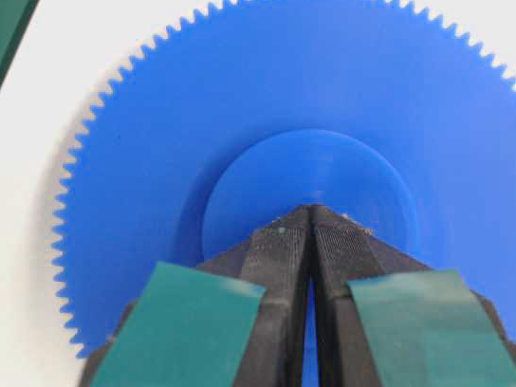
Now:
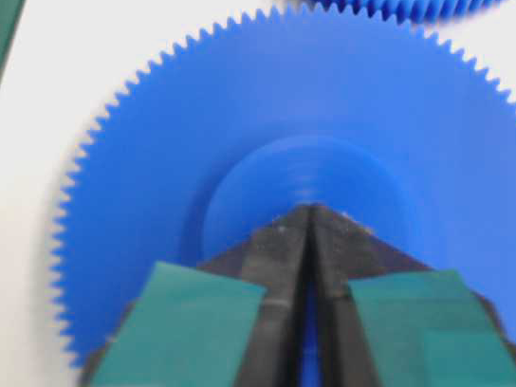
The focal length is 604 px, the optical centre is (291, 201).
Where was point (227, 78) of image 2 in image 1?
out of view
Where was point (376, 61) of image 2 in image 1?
out of view
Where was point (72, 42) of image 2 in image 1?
out of view
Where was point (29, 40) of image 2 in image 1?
out of view
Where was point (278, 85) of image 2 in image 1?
out of view
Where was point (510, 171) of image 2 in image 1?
out of view
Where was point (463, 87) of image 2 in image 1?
out of view
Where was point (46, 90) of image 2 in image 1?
out of view
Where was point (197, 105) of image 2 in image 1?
out of view
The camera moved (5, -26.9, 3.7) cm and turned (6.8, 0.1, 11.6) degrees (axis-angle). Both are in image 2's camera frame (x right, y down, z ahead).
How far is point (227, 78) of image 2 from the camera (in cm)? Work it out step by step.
Match in image 1: out of view, so can't triangulate
Estimated depth ≈ 17.3 cm
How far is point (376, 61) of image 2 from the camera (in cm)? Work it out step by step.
Match in image 1: out of view, so can't triangulate
Estimated depth ≈ 17.4 cm
